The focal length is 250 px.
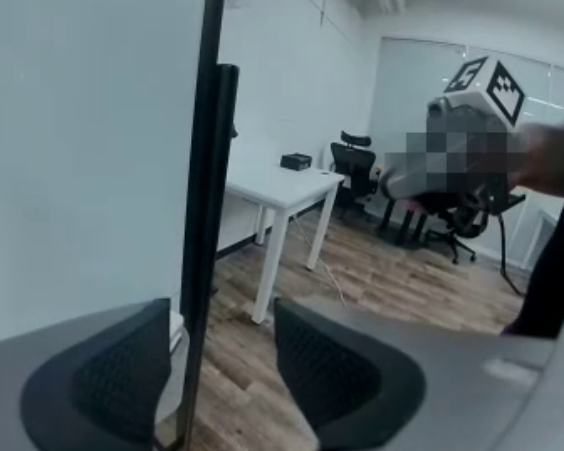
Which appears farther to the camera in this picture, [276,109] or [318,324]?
[276,109]

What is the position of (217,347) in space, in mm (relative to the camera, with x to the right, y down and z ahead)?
(-299, 629, 1228)

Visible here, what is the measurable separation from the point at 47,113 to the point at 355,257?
8.091ft

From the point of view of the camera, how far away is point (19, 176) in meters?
0.090

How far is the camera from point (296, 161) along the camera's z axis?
5.562 ft

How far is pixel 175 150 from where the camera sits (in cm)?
18.3

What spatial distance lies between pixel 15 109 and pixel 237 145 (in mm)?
1576

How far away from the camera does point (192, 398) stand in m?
0.397

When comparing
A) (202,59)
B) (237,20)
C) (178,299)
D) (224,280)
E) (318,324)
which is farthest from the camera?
(224,280)

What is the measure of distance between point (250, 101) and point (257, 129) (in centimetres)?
22.1

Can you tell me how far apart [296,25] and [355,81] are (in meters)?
1.593

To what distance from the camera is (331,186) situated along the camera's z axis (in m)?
1.662

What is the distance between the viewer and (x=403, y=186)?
0.247 m

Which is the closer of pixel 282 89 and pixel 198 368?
pixel 198 368

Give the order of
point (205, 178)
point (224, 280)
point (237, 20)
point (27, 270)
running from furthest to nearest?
point (224, 280) > point (237, 20) > point (205, 178) > point (27, 270)

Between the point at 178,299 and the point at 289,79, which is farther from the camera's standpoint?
the point at 289,79

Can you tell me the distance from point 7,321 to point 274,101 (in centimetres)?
190.1

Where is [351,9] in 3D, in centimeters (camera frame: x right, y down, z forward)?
(96.7, -245.1, 236.3)

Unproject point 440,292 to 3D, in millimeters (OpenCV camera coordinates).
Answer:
(1388, 610, 2172)

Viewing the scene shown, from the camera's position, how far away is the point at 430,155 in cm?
24.1

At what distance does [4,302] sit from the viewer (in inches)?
4.05

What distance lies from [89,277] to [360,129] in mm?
3661

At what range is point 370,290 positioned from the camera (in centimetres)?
199.4
